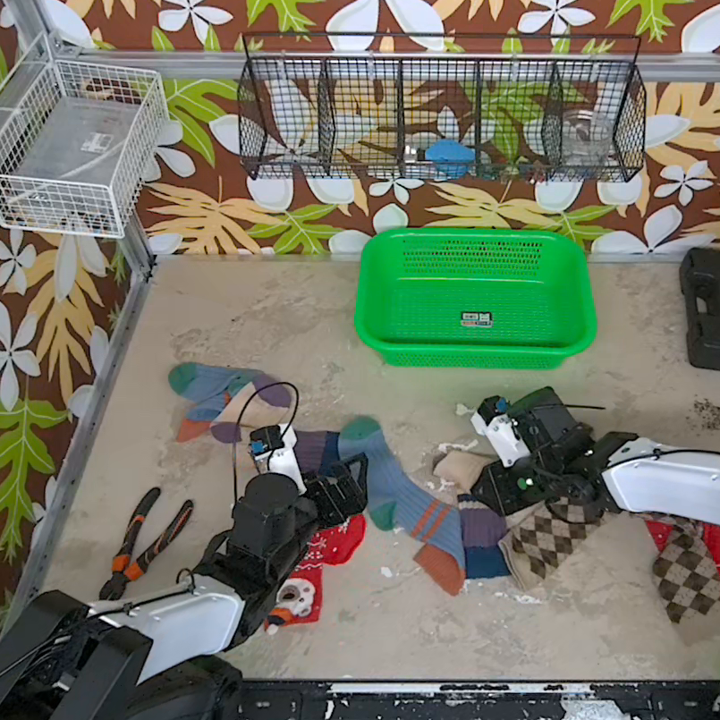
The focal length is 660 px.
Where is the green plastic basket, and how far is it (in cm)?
(442, 298), 116.7 cm
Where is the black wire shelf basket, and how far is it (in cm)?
(409, 105), 99.0 cm
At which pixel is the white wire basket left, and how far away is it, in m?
(63, 149), 0.862 m
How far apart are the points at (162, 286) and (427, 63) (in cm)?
63.6
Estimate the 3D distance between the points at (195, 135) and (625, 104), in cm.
67.8
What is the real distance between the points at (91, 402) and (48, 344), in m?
0.149
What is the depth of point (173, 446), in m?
0.985
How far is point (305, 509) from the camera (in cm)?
69.3
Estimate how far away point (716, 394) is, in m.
1.048
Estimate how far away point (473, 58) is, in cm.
92.4
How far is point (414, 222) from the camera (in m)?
1.210
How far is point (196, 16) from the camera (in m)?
0.908
